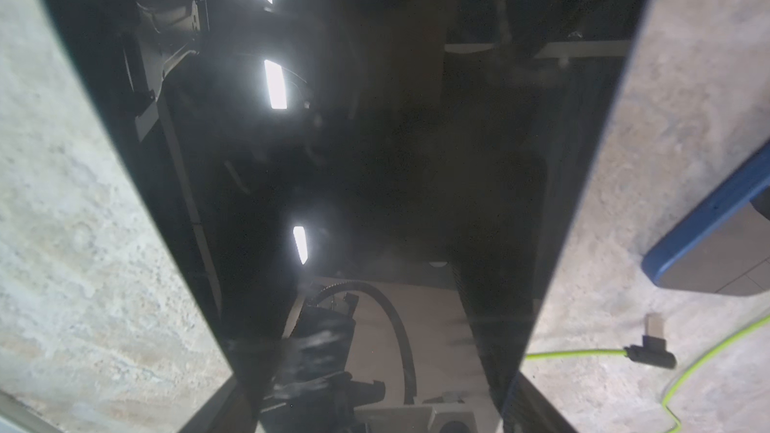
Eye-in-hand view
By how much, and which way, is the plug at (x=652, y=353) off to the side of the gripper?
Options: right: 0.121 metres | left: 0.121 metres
right: 0.121 metres
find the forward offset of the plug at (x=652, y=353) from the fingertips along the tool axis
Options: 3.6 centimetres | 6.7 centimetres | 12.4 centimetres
3.6 centimetres
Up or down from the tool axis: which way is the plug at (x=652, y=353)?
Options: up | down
down
